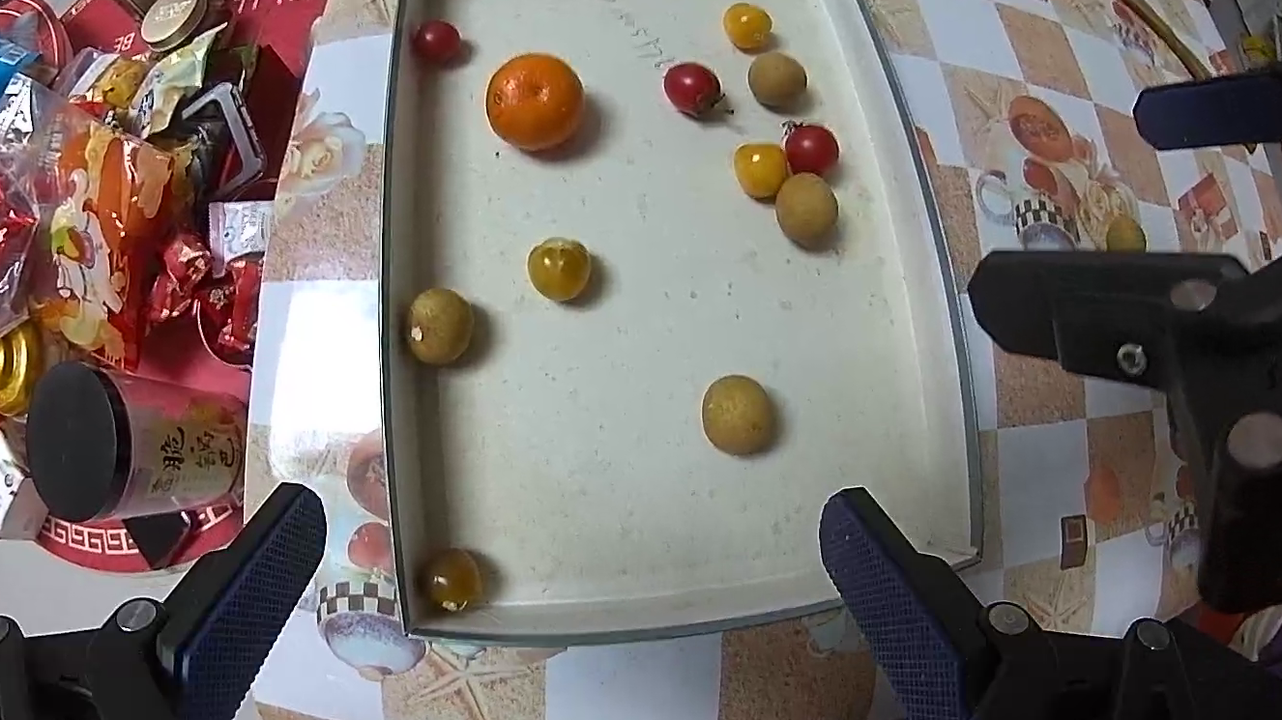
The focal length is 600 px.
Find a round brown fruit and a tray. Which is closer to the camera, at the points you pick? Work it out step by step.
Round brown fruit: pixel (738, 409), depth ≈ 19.5 cm
Tray: pixel (561, 457), depth ≈ 21.5 cm
Compare the depths: 19.5 < 21.5
Answer: round brown fruit
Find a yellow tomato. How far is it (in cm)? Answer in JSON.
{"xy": [759, 160], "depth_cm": 21.6}
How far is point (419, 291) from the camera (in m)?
0.23
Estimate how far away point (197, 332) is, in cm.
39.5
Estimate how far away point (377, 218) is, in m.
0.24
